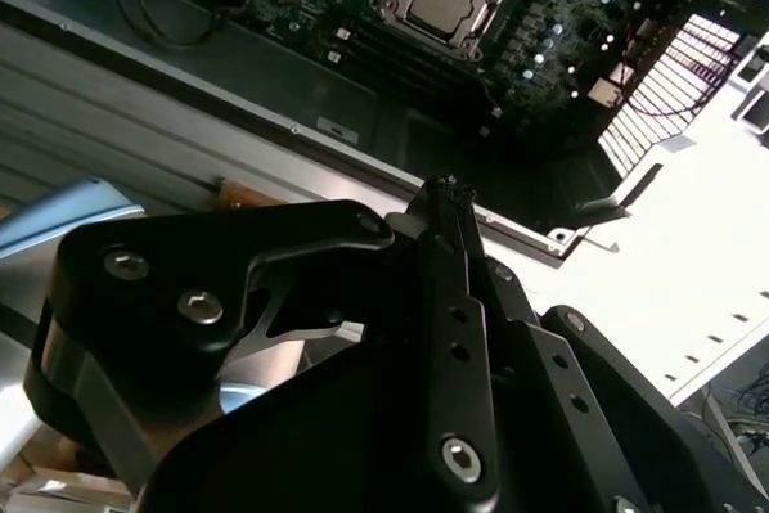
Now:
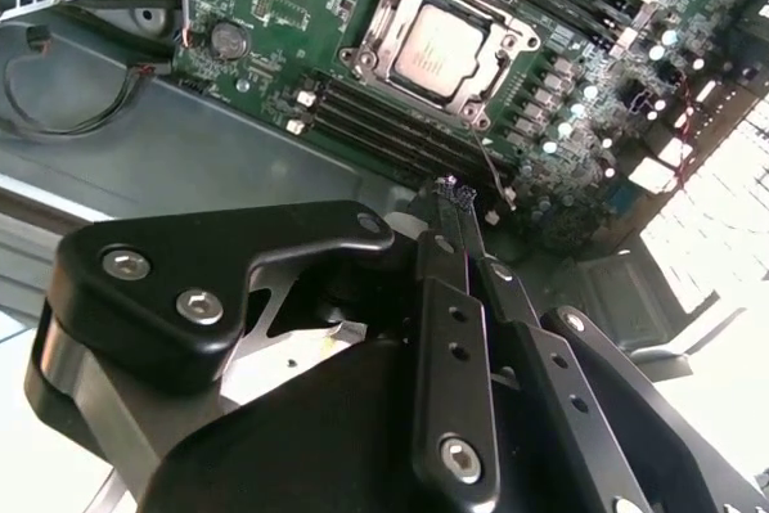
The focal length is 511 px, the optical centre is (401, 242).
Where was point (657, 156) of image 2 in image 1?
[608, 77]
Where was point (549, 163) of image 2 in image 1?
[528, 89]
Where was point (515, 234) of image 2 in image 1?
[501, 143]
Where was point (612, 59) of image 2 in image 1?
[573, 3]
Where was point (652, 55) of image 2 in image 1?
[603, 0]
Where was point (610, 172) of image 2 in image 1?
[574, 94]
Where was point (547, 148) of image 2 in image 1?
[526, 75]
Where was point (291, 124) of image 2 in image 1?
[331, 54]
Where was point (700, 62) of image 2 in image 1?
[638, 4]
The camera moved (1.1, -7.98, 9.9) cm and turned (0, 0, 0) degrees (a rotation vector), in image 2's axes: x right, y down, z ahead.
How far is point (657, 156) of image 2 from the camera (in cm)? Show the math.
Match in image 1: (608, 77)
Lens distortion: small
Corrected for the turn = (608, 77) rotated by (0, 0, 0) degrees = (608, 77)
Disparity in y = 77 − 156 = -79 px
Pixels from centre = 77 − 242 = -165 px
Depth = (focal length × move down − pixels from centre × move ahead) ÷ disparity = (511 × (-7.98) − (-165) × 9.9) ÷ (-79) = (-4077.78 − (-1633.5)) ÷ (-79) = -2444.28 ÷ (-79) = 30.9 cm
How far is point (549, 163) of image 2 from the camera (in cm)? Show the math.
Match in image 1: (528, 89)
Lens distortion: small
Corrected for the turn = (528, 89) rotated by (0, 0, 0) degrees = (528, 89)
Disparity in y = 89 − 163 = -74 px
Pixels from centre = 89 − 242 = -153 px
Depth = (focal length × move down − pixels from centre × move ahead) ÷ disparity = (511 × (-7.98) − (-153) × 9.9) ÷ (-74) = (-4077.78 − (-1514.7)) ÷ (-74) = -2563.08 ÷ (-74) = 34.6 cm
